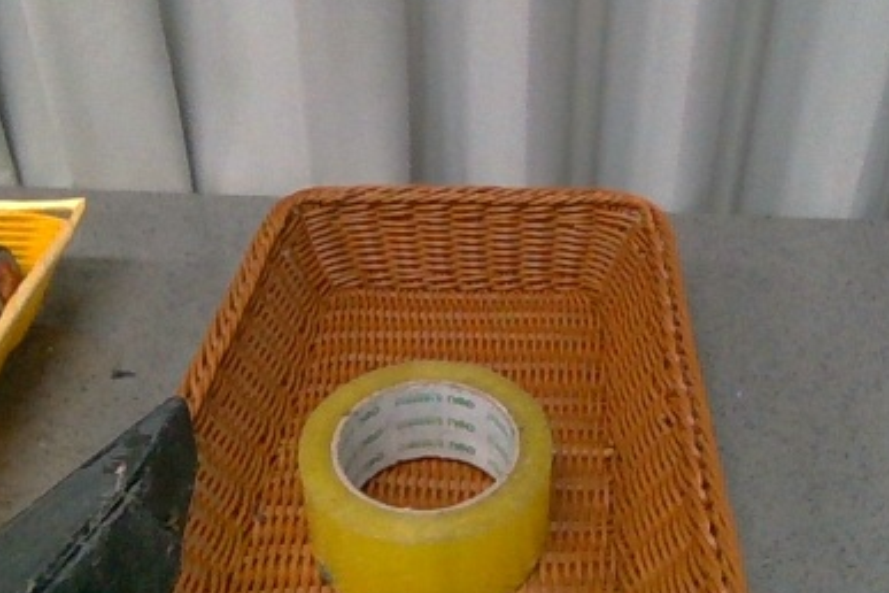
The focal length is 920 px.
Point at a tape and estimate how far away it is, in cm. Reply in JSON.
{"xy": [433, 552], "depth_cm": 35.7}
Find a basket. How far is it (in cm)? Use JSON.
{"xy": [458, 256], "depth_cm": 58.9}
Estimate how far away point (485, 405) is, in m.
0.424
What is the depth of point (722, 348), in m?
0.558
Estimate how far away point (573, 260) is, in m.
0.587
